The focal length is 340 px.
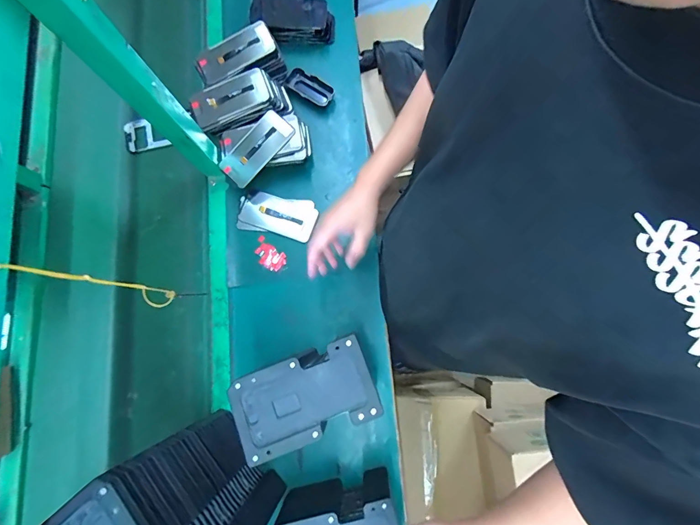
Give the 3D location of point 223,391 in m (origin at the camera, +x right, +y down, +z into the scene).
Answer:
(-0.242, 0.249, 0.666)

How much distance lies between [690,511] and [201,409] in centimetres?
69.2

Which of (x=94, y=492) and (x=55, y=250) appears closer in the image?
(x=94, y=492)

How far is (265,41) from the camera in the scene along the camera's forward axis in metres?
0.688

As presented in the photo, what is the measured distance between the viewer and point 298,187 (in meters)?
0.733

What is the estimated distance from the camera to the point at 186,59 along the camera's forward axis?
824 millimetres

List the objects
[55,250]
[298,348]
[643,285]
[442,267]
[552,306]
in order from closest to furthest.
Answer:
1. [643,285]
2. [552,306]
3. [442,267]
4. [298,348]
5. [55,250]

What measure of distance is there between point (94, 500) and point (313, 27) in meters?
0.880

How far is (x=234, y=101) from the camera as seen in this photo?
682 mm

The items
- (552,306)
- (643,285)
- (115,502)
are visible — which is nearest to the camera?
(643,285)

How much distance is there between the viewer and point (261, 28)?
69.1cm

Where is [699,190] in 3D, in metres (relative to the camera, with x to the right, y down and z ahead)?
(0.136, -0.028, 0.132)

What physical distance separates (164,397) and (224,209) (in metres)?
0.393

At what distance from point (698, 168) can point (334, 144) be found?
2.226 feet

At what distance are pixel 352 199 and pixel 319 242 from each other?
0.082 m

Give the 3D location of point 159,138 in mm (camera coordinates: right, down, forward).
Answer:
(-423, -275, 766)

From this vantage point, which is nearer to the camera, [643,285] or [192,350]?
[643,285]

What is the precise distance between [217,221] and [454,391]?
0.796 metres

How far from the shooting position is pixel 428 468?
886 millimetres

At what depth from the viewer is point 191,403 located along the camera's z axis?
679 millimetres

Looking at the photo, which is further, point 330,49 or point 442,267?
point 330,49

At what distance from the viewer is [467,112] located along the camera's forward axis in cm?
27.0

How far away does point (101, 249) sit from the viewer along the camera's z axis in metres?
0.831
